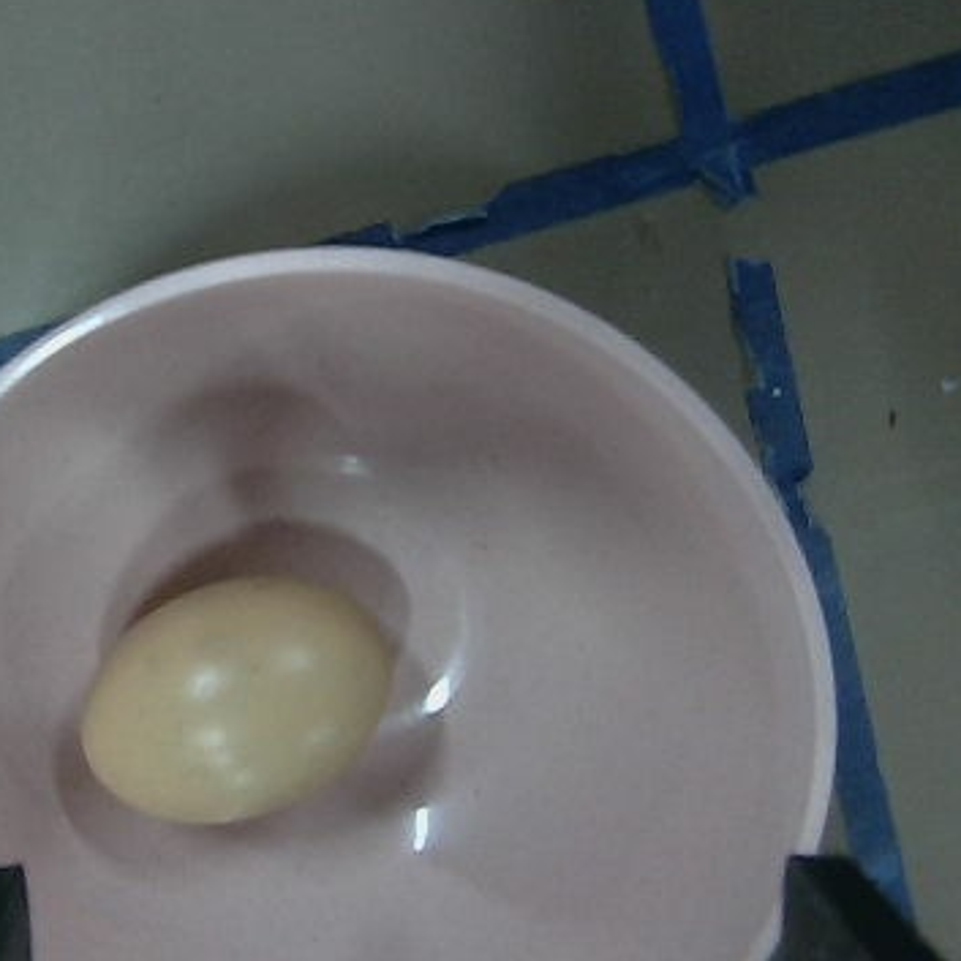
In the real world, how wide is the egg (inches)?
2.3

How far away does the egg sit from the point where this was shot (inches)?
8.8

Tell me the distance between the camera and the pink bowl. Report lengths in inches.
9.0

